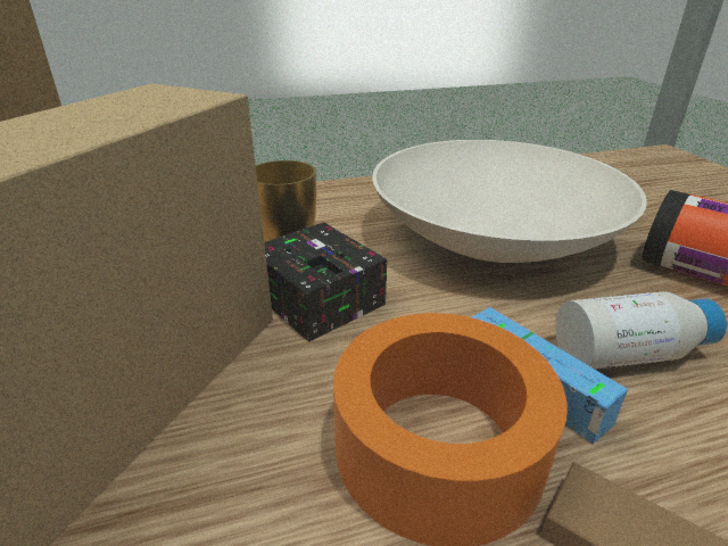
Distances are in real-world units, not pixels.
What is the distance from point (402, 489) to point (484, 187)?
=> 38 cm
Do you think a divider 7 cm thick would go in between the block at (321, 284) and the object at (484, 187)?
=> no
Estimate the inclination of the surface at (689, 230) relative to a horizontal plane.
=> 62°
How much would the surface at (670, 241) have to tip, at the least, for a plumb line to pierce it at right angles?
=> 85°
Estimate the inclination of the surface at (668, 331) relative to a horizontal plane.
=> 58°
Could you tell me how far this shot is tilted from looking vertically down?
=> 58°
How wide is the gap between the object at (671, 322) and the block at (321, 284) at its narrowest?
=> 12 cm
